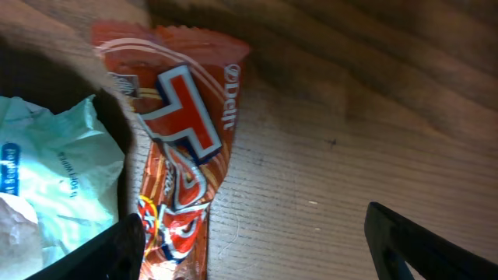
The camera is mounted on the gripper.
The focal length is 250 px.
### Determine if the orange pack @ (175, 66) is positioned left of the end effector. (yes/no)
Yes.

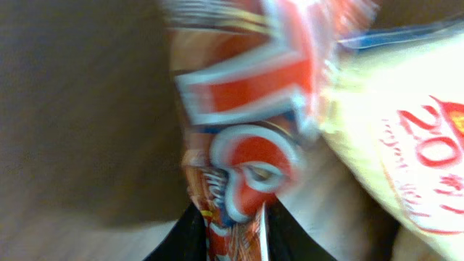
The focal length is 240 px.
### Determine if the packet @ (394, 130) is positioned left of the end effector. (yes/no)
No.

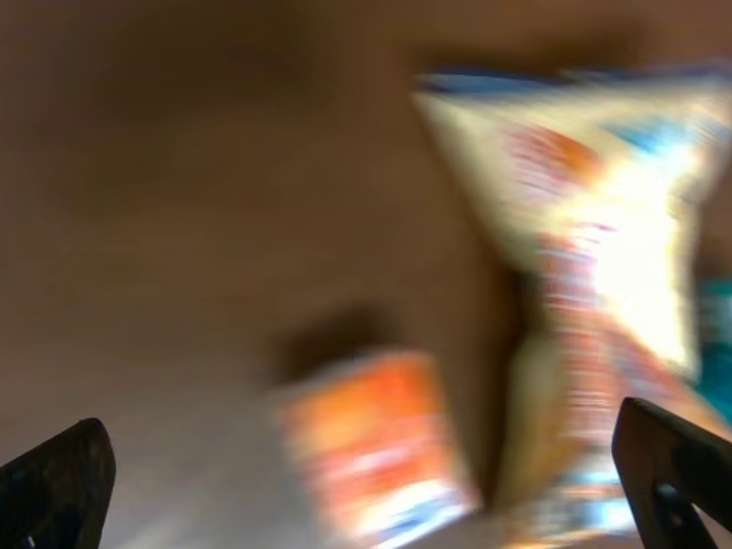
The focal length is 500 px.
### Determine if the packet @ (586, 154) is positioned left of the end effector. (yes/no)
No.

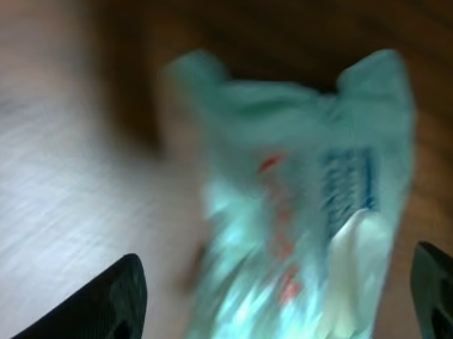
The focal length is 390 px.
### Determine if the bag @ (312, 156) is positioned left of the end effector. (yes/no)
No.

